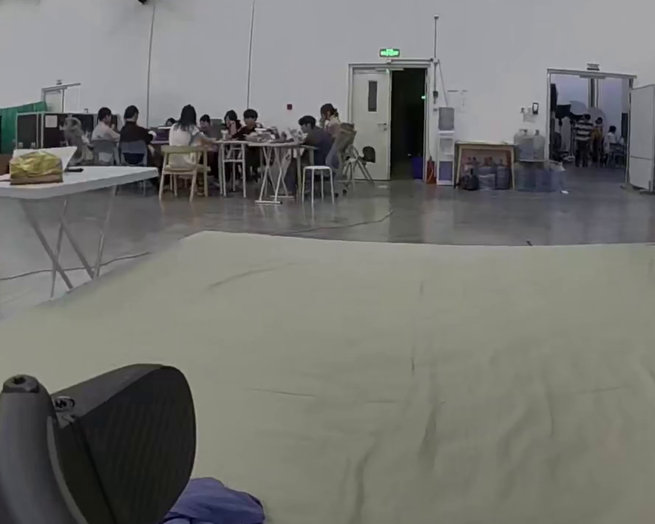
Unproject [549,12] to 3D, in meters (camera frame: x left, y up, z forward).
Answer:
(-3.730, 4.295, 5.606)

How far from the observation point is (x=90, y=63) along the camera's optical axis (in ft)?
26.94

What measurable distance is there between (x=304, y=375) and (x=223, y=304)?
349 mm

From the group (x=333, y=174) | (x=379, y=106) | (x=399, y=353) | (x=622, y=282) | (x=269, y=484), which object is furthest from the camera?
(x=379, y=106)

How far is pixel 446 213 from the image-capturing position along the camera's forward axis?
464.3 centimetres

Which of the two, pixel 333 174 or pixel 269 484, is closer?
pixel 269 484

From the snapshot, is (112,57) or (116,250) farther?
(112,57)

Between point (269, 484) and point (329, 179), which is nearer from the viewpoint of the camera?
point (269, 484)

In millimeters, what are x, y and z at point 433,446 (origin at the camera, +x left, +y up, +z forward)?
(-116, -231, 482)

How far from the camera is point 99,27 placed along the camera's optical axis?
794.4 centimetres

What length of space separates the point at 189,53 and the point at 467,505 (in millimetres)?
8847

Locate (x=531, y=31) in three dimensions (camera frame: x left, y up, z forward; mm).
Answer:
(-3416, 3938, 5810)

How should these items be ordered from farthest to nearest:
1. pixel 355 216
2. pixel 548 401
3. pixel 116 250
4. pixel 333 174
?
pixel 333 174 → pixel 355 216 → pixel 116 250 → pixel 548 401

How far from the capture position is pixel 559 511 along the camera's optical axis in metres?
0.34

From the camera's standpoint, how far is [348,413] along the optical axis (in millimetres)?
562

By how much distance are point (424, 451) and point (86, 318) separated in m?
0.72

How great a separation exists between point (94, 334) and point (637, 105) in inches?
302.42

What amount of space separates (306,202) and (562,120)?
509.5 centimetres

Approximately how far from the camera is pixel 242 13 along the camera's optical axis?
23.125 feet

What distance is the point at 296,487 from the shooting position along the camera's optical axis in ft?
1.43

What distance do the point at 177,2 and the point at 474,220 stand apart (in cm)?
743.4

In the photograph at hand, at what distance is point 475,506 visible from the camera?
0.38m

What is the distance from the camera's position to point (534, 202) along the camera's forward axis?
5.13 m
